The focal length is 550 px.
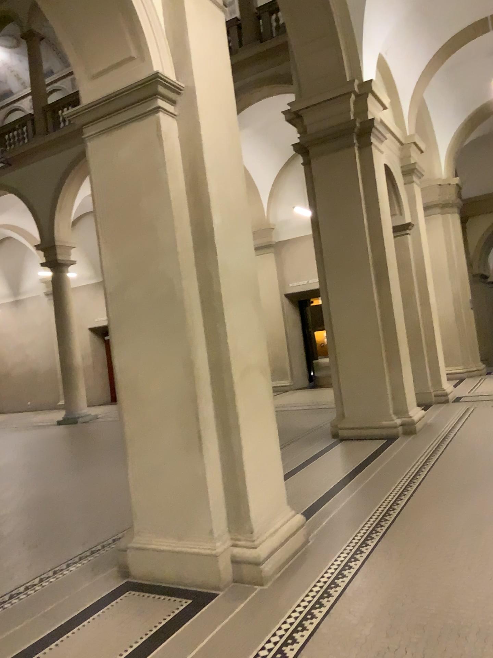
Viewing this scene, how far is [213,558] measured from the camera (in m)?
3.39

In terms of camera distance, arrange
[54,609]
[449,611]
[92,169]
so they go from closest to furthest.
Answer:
1. [449,611]
2. [54,609]
3. [92,169]

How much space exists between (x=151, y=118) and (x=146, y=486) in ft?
7.97

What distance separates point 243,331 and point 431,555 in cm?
182

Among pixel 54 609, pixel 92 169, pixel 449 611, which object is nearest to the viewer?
pixel 449 611

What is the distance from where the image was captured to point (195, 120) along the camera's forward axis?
3678mm

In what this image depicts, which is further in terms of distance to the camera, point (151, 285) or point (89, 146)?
point (89, 146)

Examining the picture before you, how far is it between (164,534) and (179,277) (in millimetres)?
1682

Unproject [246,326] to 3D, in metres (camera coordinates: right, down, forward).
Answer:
(0.01, 0.03, 3.74)

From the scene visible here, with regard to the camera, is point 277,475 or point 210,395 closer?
point 210,395

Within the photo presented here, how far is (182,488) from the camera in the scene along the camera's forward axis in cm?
353

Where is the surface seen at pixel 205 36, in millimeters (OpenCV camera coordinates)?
(-277, -1980, 3797)

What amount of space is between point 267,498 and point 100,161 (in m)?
2.56

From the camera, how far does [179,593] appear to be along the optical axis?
3312mm

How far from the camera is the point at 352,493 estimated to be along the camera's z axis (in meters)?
4.73

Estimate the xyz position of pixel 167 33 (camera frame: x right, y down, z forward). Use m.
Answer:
(-0.52, -1.91, 3.63)

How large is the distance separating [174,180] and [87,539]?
9.64ft

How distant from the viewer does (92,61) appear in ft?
12.1

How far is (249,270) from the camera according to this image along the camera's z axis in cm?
386

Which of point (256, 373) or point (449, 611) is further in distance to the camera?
point (256, 373)

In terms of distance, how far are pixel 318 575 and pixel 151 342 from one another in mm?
1761

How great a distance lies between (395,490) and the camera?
15.3 feet

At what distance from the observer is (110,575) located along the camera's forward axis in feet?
12.2
